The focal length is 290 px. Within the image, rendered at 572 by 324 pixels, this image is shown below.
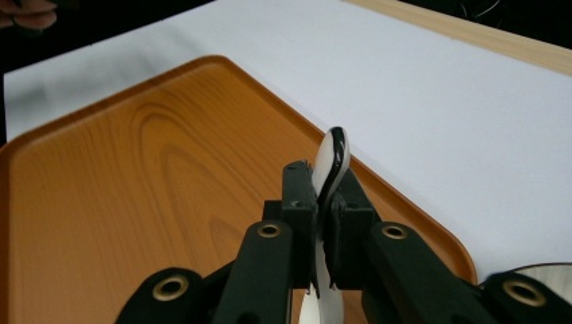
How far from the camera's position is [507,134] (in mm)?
249

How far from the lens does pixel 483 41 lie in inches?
14.96

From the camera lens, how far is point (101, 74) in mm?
418

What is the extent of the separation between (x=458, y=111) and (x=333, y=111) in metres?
0.116

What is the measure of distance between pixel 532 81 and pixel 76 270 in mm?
436

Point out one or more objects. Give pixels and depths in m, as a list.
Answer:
- tray (134, 188): 0.261 m

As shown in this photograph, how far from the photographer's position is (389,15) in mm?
450

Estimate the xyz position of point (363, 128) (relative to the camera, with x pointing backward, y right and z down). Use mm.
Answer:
(-276, 73, -31)

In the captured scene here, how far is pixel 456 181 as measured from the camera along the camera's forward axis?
224mm

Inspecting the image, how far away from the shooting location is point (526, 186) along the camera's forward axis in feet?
0.700

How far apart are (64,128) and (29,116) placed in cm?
8.1

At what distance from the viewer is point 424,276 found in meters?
0.054

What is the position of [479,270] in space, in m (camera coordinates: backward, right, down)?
(-0.180, 0.120, 0.067)

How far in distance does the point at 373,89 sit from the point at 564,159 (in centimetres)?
16.9

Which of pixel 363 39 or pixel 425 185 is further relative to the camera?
pixel 363 39

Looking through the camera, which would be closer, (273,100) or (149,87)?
(273,100)

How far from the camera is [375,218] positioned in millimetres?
73

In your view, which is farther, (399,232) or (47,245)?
(47,245)
